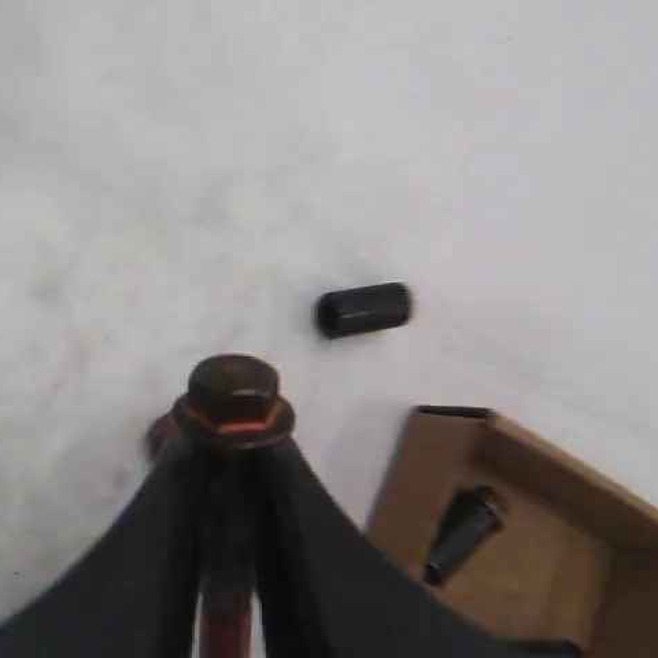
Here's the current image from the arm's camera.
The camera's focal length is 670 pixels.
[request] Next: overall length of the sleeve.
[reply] 0.037 m
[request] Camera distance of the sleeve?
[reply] 0.242 m
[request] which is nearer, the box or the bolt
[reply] The bolt
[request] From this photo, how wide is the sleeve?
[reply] 0.017 m
